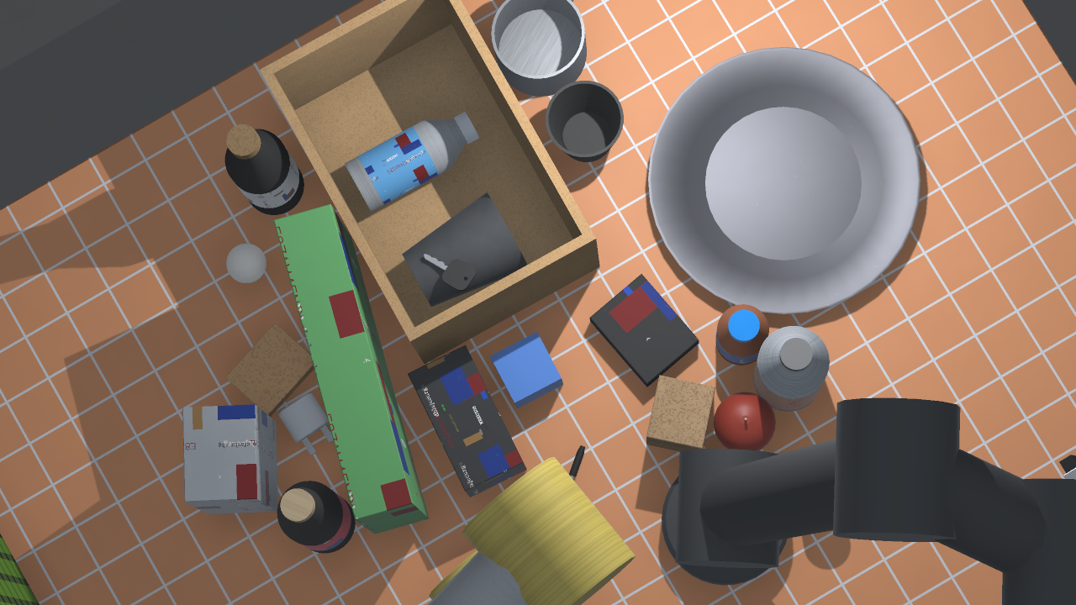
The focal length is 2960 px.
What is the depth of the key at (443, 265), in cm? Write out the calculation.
True size ≈ 5.3 cm
Edge pixels: (424, 254), (470, 281)
Size in the image = √((470 - 424)² + (281 - 254)²) = 53 px
Depth = focal length × true size / size in the image = 2960 × 5.3 / 53 = 296.0 cm
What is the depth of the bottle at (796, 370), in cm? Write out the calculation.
True size ≈ 6.6 cm
Edge pixels: (757, 357), (824, 380)
Size in the image = √((824 - 757)² + (380 - 357)²) = 71 px
Depth = focal length × true size / size in the image = 2960 × 6.6 / 71 = 275.2 cm
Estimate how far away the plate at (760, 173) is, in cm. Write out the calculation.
True size ≈ 26.9 cm
Edge pixels: (653, 144), (915, 215)
Size in the image = √((915 - 653)² + (215 - 144)²) = 271 px
Depth = focal length × true size / size in the image = 2960 × 26.9 / 271 = 293.8 cm
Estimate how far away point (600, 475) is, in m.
2.920
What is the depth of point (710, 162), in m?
2.957
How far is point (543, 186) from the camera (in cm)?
296.1
